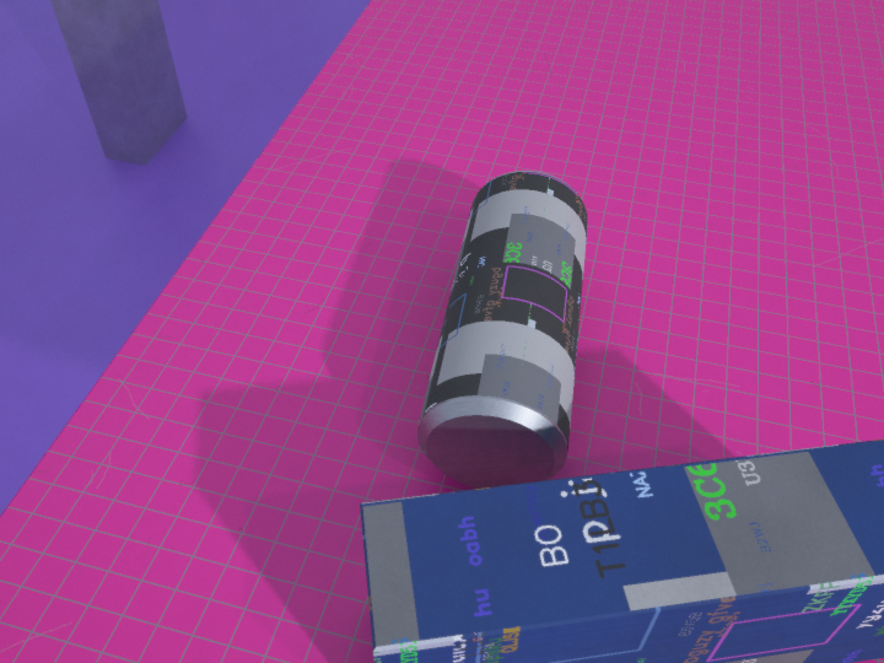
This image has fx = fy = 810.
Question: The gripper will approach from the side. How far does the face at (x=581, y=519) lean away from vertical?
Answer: 90 degrees

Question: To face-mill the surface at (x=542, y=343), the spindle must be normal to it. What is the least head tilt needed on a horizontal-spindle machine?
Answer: 61 degrees

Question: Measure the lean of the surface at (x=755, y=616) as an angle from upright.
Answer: 0 degrees

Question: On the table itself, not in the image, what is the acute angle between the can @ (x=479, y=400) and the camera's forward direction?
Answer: 9 degrees

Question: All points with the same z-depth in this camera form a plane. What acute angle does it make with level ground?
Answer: 43 degrees

